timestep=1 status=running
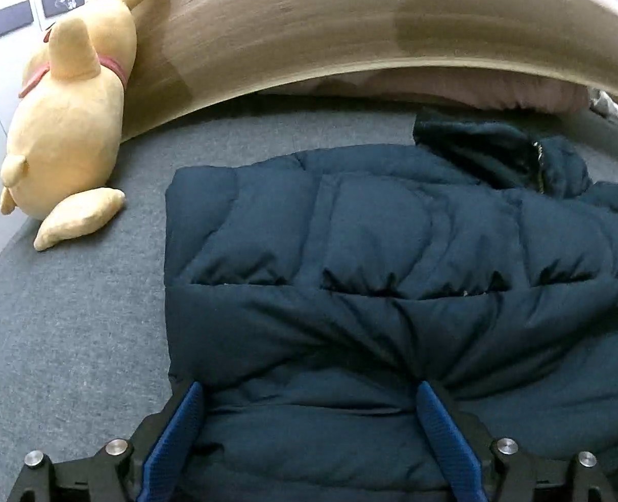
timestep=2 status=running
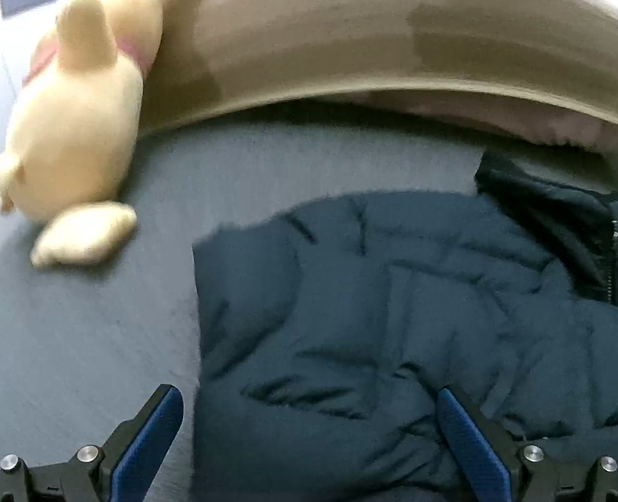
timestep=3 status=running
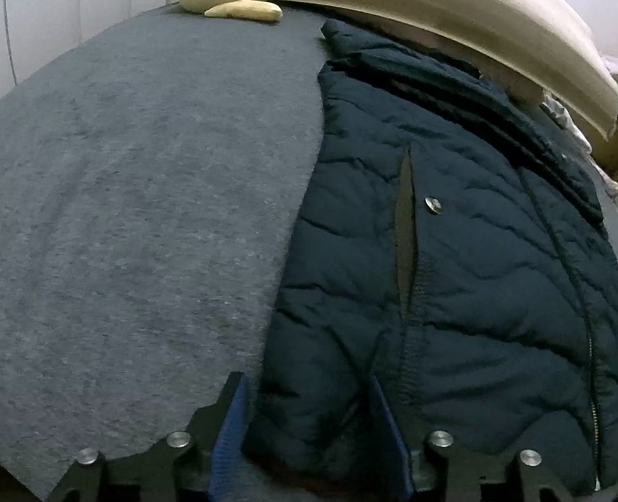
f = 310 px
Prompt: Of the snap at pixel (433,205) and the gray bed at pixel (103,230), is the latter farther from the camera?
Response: no

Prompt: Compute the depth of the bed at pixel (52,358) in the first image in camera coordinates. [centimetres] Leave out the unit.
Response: 14.6

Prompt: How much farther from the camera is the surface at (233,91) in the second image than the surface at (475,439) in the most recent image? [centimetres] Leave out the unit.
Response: 25.9

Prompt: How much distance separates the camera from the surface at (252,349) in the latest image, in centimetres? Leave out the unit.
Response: 11.8

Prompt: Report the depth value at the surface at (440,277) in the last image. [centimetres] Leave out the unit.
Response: 14.6

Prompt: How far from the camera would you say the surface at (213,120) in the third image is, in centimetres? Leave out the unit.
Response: 19.4

